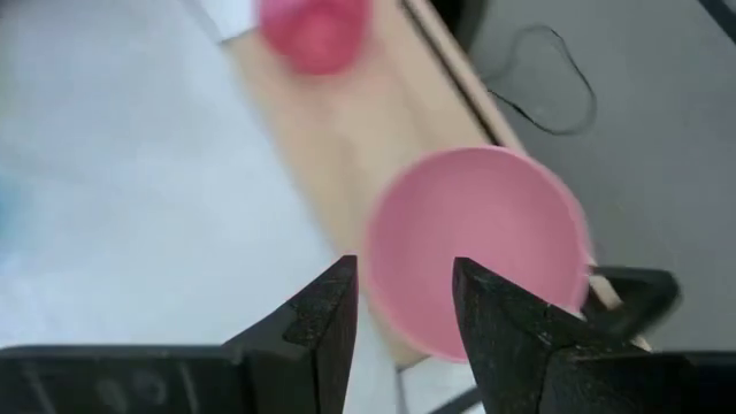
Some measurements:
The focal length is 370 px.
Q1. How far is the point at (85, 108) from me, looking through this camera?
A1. 47.2 cm

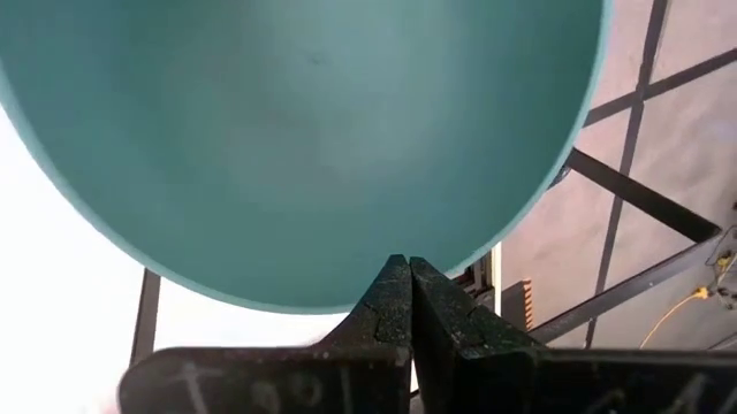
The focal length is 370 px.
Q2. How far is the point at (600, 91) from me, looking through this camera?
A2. 140.9 cm

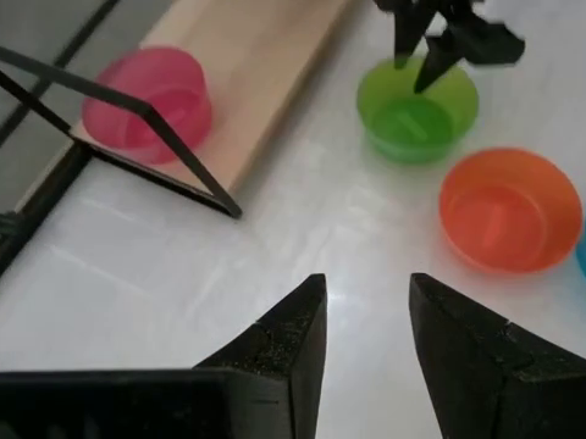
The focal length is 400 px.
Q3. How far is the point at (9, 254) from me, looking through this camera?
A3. 44.3 cm

